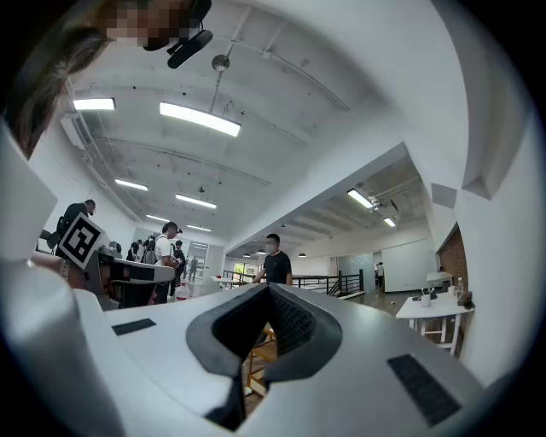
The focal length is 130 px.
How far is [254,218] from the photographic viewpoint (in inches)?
156.71

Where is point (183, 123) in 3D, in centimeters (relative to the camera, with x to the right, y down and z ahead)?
(-165.9, -188.1, 182.8)

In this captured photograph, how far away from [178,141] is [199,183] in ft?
5.649

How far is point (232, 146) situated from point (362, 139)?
7.732 ft

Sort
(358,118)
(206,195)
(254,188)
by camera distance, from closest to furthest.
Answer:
(358,118)
(254,188)
(206,195)

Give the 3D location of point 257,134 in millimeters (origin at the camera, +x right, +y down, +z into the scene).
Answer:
(-246, -1642, 2153)

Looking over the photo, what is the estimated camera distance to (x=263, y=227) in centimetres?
323.6

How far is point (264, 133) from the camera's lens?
2.133 meters

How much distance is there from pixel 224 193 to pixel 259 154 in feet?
7.225

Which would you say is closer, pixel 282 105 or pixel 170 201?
pixel 282 105

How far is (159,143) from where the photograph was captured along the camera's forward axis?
2154 mm

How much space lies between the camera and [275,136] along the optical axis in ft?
7.161

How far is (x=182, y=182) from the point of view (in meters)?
3.742

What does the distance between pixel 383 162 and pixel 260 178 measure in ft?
9.089

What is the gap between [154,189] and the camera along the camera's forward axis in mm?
4075

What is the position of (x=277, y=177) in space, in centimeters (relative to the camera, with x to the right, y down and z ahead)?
(18.2, -108.1, 305.2)

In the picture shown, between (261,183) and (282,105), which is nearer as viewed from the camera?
(282,105)

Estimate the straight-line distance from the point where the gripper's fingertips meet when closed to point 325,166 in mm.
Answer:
1938

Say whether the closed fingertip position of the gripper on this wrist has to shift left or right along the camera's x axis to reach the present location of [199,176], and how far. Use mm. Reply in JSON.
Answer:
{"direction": "left", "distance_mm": 2142}

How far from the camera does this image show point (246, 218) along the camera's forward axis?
15.621ft

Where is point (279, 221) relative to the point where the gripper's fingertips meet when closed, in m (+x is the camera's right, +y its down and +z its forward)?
(0.200, -0.044, 2.596)

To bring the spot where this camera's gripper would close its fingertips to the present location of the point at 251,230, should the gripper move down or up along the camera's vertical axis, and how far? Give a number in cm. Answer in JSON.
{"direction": "down", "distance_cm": 23.5}

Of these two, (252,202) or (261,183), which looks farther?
(252,202)

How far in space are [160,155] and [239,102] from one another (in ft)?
8.853

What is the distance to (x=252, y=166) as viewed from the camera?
298.9cm

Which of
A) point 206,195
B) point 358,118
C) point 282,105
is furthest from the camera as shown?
point 206,195

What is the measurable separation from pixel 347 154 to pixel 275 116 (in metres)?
1.312
